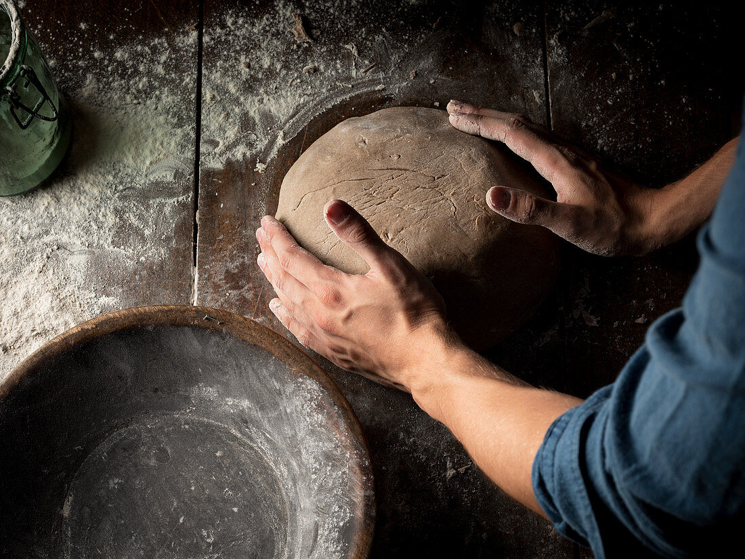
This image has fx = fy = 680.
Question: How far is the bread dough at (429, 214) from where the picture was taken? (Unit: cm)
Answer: Approximately 60.0 cm.

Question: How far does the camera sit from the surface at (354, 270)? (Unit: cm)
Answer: Approximately 59.8 cm.

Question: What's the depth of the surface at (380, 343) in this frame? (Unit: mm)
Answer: Approximately 584 mm.

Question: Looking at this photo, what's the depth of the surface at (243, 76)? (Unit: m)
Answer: Approximately 0.717 m.

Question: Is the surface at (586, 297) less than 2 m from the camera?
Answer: Yes.

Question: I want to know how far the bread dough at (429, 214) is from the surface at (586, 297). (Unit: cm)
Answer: Approximately 20.2 cm.

